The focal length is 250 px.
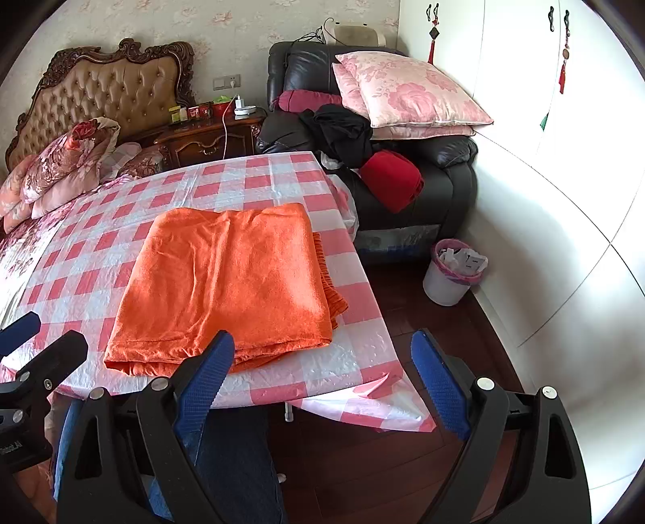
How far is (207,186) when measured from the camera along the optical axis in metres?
0.498

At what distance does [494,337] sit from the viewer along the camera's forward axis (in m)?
0.904

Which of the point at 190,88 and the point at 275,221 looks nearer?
the point at 275,221

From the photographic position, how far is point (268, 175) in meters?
0.524

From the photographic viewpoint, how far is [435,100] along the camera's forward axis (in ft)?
2.303

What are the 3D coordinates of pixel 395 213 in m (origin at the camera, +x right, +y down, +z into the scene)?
(0.259, -0.198, 0.862)

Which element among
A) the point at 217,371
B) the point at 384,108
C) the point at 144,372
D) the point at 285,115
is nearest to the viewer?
the point at 217,371

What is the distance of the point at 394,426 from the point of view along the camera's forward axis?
0.287m

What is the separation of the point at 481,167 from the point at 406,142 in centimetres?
35.1

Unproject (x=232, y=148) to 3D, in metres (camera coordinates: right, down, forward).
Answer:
(-0.464, -0.604, 1.097)

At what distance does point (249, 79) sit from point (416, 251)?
142.1 cm

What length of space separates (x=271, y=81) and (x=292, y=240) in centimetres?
125.4

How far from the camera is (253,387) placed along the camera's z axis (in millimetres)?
225

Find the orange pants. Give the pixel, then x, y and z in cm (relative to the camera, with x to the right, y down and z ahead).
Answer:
(226, 290), at (-11.4, 2.7, 27.3)

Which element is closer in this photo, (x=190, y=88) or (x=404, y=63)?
(x=404, y=63)

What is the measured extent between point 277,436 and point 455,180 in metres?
1.163

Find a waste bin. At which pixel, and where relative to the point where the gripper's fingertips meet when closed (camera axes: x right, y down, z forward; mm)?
(452,278), offset (500, 7, 755)

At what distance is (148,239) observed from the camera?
30.7cm

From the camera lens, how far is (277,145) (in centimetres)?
75.0
